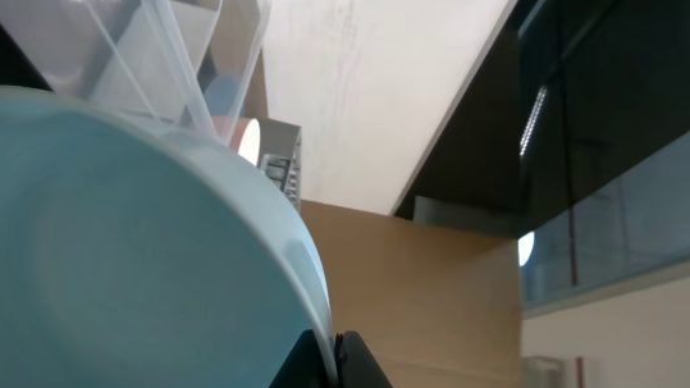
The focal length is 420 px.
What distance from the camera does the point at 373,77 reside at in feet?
2.446

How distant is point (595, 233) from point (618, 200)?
23.0cm

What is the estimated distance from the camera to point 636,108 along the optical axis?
1447 mm

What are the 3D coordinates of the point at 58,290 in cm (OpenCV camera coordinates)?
(-9.5, 3.2, 13.2)

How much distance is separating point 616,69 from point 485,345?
41.16 inches

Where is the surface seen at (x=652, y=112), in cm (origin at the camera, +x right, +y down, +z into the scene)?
(100.8, -26.9, 140.8)

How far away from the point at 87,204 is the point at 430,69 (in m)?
0.660

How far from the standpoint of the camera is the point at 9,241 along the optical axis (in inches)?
4.75

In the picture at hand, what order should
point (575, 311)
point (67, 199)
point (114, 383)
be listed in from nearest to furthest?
point (67, 199) < point (114, 383) < point (575, 311)

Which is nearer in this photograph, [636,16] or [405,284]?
[405,284]

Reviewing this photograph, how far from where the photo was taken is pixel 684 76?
1.300m

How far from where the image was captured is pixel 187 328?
5.53 inches

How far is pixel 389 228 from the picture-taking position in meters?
1.279

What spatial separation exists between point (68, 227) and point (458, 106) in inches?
29.74

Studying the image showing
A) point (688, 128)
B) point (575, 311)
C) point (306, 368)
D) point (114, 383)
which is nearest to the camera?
point (306, 368)

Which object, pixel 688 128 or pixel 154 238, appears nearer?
pixel 154 238

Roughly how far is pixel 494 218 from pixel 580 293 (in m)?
1.283

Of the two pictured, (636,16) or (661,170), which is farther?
(661,170)

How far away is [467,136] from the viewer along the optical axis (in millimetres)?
1163

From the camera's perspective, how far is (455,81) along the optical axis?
726mm

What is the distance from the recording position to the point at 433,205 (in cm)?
134.9

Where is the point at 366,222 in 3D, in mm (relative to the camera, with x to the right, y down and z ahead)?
(65, 87, 1278)

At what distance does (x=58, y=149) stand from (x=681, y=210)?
2137 mm
